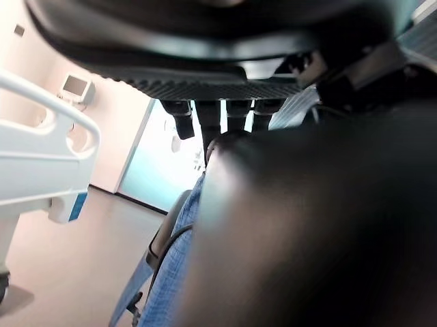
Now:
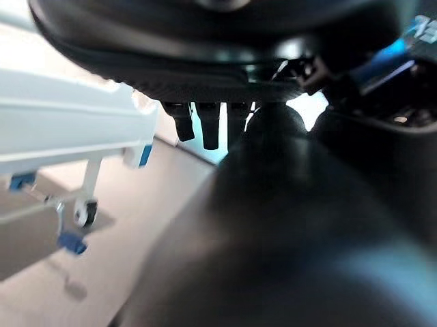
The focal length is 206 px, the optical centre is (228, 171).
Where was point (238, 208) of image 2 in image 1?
moved
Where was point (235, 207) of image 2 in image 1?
moved
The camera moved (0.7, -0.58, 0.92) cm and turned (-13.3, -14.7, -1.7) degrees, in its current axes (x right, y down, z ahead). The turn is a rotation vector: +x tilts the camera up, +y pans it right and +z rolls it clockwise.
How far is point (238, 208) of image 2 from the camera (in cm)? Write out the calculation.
In image 1: it moved, so can't triangulate
Depth ≈ 7.6 cm
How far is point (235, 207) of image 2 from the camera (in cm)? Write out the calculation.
In image 1: it moved, so can't triangulate
Depth ≈ 7.7 cm
